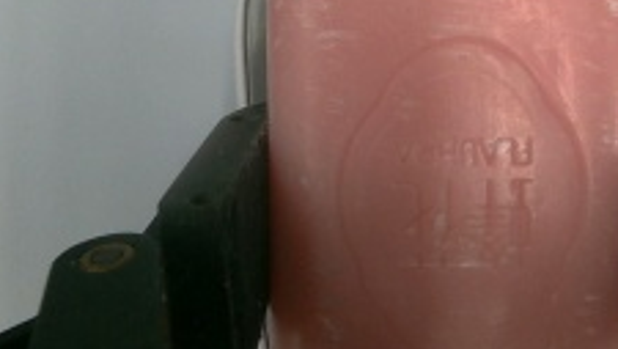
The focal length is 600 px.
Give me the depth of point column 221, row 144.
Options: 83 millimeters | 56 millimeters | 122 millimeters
83 millimeters
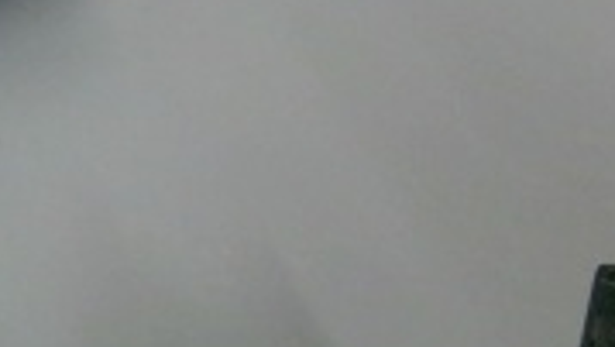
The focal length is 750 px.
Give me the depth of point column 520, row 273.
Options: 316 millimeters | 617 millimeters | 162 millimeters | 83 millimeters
162 millimeters
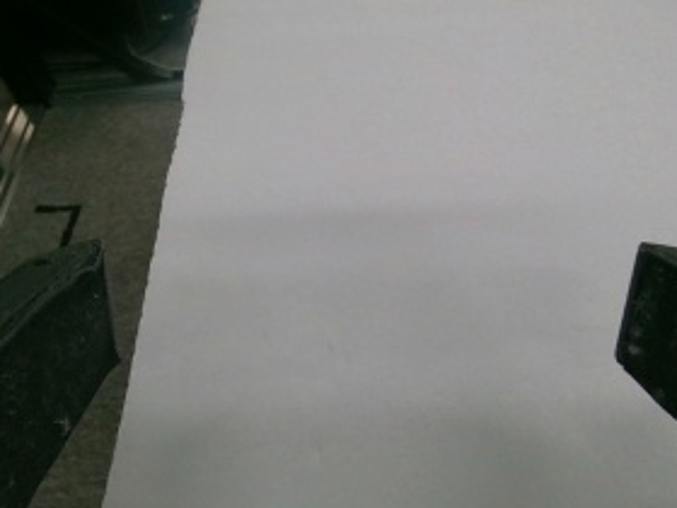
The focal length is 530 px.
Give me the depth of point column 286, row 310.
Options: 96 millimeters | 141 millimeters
141 millimeters
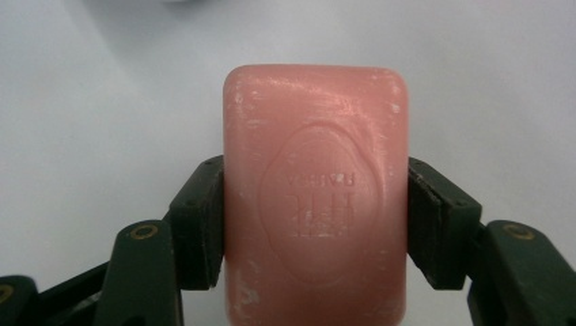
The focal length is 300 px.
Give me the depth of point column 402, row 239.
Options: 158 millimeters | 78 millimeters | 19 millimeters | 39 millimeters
78 millimeters
